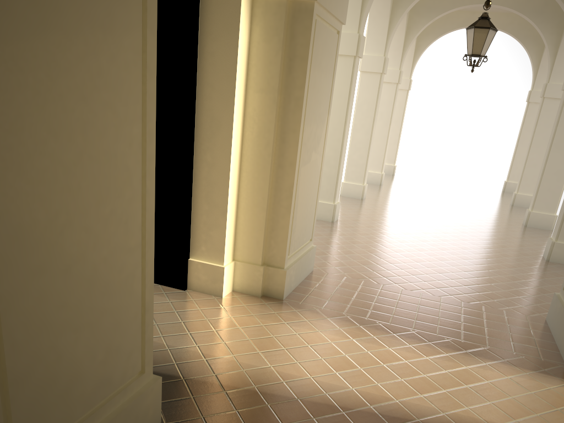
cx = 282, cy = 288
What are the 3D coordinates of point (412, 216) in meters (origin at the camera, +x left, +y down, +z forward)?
(-3.55, -1.95, 13.08)

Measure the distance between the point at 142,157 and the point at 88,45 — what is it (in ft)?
2.48

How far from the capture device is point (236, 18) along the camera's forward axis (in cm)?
530

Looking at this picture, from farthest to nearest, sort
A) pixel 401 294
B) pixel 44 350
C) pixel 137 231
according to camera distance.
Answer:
pixel 401 294, pixel 137 231, pixel 44 350

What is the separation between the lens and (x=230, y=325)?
18.6ft

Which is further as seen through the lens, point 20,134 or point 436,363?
point 436,363

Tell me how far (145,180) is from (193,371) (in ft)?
7.07

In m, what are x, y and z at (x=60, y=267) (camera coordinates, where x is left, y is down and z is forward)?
(1.16, -0.11, 2.52)

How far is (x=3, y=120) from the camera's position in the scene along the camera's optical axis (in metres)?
2.02

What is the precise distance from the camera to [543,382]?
518 centimetres

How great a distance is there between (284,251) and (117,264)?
3590 millimetres

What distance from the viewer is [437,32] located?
63.8 feet

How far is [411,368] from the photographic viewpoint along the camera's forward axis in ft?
16.9

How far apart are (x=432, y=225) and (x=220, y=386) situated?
30.5ft

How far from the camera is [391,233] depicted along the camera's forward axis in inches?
430

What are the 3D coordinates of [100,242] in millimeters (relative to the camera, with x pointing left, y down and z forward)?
(1045, -264, 2778)

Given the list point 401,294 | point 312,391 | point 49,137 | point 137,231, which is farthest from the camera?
point 401,294

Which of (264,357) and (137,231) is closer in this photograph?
(137,231)

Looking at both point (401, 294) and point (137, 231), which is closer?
point (137, 231)

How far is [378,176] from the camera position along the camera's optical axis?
18.2 metres

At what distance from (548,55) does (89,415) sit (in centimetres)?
1780

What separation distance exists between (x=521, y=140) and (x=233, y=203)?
695 inches

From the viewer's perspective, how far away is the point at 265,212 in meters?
6.20
